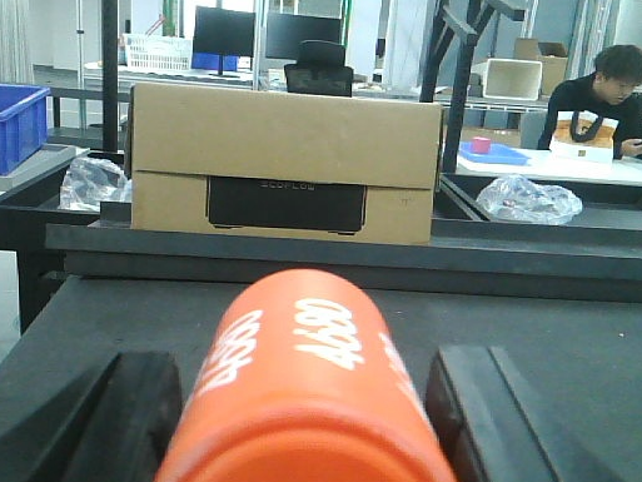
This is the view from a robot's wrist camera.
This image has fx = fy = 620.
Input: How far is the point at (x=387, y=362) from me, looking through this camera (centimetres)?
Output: Around 11.5 centimetres.
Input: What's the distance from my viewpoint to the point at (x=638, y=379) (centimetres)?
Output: Close to 78.7 centimetres.
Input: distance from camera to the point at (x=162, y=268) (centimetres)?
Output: About 91.2 centimetres.
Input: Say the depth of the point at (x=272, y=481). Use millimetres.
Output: I'd estimate 81 millimetres.
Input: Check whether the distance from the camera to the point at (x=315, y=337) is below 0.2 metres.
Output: Yep
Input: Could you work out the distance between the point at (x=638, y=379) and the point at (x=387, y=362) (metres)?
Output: They're about 0.784 metres apart.
